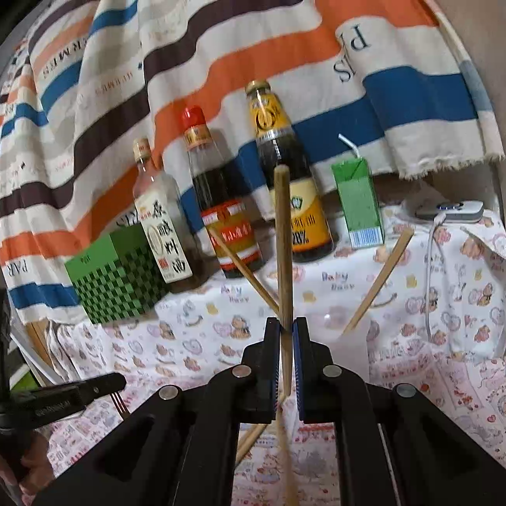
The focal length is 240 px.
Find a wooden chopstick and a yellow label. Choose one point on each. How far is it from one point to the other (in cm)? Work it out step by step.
Wooden chopstick: at (382, 280), depth ≈ 16.3 cm
Yellow label: at (310, 231), depth ≈ 28.2 cm
Gap in the image plane ≈ 6.4 cm
Depth gap = 28.2 − 16.3 = 11.9 cm
Total distance = √(gap in the image plane² + depth gap²) = √(6.4² + 11.9²) = 13.5 cm
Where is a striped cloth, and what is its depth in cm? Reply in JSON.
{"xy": [407, 130], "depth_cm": 18.7}
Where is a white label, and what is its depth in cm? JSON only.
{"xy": [152, 204], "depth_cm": 30.3}
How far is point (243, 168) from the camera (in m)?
0.314
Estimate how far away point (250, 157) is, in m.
0.297
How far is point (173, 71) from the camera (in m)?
0.265
